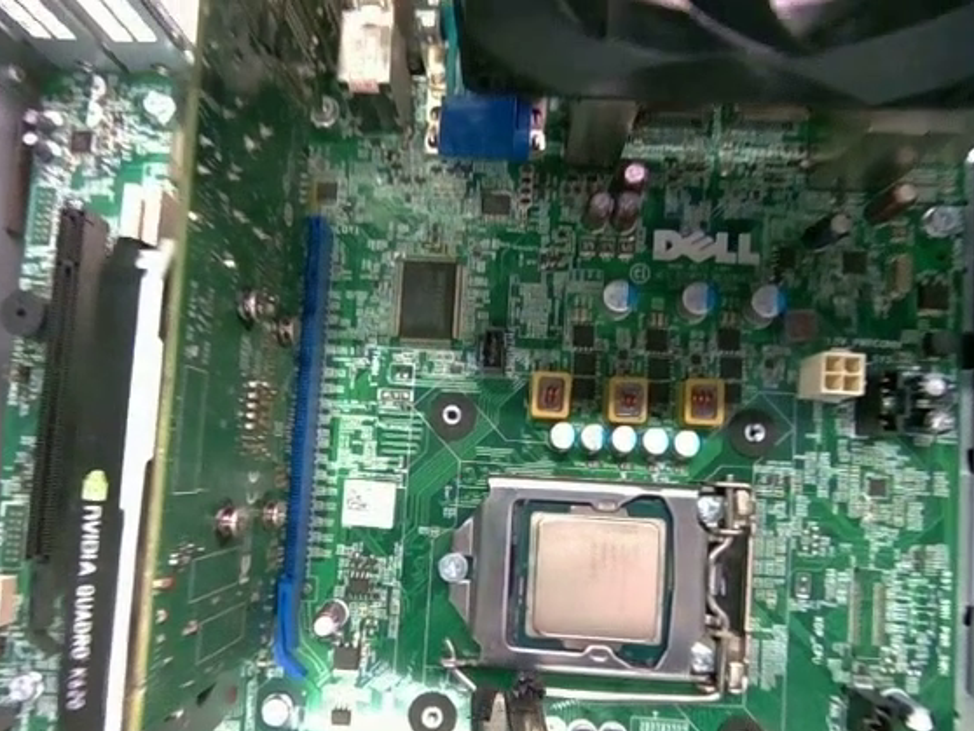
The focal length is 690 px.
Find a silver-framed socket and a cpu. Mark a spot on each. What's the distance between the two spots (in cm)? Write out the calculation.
Silver-framed socket: at (725, 585), depth ≈ 16.7 cm
Cpu: at (601, 581), depth ≈ 16.6 cm
Offset across the image ≈ 3.0 cm
Depth offset = 16.7 - 16.6 = 0.1 cm
Total distance = √(offset across the image² + depth offset²) = √(3.0² + 0.1²) = 3.0 cm
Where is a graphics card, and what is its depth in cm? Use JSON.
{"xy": [105, 526], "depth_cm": 10.6}
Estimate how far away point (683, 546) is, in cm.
16.7
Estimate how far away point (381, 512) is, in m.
0.175
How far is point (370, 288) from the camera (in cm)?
17.9
